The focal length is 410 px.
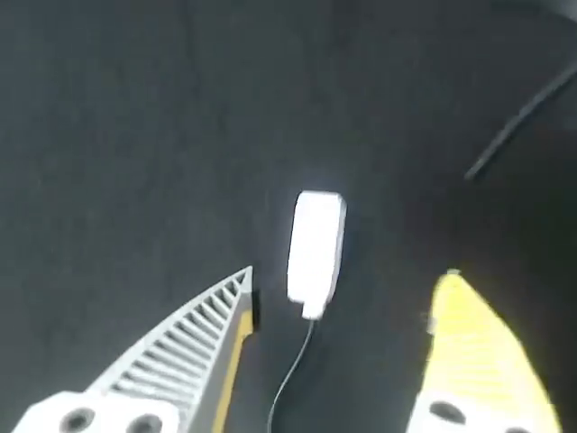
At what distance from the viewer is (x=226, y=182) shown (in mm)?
221

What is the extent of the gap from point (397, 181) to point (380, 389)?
10.0 centimetres

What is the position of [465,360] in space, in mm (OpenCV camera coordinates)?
(38, 30, 83)

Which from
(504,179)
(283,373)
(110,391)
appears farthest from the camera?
(283,373)

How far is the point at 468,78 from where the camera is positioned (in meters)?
0.195

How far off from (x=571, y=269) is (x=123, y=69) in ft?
0.824

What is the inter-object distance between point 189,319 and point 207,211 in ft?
0.408

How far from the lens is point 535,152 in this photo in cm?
18.6

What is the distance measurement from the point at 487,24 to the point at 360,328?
6.18 inches

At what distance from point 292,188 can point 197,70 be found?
0.086m

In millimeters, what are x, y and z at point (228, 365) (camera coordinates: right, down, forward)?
(-12, 37, 98)

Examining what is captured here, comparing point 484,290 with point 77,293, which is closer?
point 484,290

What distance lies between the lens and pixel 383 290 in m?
0.199

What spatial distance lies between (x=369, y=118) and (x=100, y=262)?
0.170 m

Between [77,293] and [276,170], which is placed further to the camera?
[77,293]

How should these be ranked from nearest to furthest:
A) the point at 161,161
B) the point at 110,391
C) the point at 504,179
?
the point at 110,391
the point at 504,179
the point at 161,161

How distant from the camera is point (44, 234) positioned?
249 mm

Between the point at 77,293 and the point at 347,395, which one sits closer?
the point at 347,395

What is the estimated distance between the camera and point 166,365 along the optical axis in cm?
8.6

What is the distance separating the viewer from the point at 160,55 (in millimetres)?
235

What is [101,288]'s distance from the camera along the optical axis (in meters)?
0.238

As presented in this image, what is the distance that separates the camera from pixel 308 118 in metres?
0.212

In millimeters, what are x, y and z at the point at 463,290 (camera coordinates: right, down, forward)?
(47, 20, 106)
